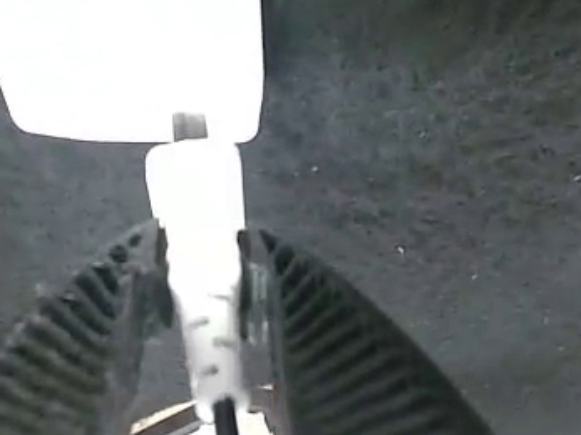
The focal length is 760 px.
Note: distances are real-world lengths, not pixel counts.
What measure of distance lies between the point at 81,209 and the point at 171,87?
6.3cm

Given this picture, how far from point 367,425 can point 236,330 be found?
0.041 meters

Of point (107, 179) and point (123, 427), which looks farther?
point (107, 179)

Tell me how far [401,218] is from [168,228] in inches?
3.04

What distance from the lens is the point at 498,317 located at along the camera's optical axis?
220 millimetres

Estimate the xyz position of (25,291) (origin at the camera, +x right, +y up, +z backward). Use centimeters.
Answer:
(-7.5, -2.1, -21.4)

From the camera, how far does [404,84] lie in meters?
0.160

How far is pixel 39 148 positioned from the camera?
0.173m

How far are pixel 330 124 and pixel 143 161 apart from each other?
0.147ft

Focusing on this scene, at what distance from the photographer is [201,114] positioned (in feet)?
0.454

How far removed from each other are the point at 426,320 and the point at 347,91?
8.7 centimetres

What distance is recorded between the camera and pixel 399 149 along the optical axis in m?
0.173

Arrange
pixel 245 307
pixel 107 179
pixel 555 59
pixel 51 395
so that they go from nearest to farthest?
pixel 51 395, pixel 245 307, pixel 555 59, pixel 107 179

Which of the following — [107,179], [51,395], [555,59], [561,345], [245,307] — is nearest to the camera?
[51,395]

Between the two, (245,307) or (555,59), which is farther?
(555,59)

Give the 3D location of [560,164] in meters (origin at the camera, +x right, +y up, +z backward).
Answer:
(0.061, 0.012, -0.177)

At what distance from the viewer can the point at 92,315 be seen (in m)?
0.107

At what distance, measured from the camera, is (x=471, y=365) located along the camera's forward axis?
0.782 ft

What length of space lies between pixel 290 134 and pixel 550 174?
0.061 meters

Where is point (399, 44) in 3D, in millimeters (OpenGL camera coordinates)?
(22, 35, -152)

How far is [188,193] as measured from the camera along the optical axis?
12.8 cm

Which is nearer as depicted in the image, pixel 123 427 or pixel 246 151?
pixel 123 427

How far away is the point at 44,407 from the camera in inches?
3.58
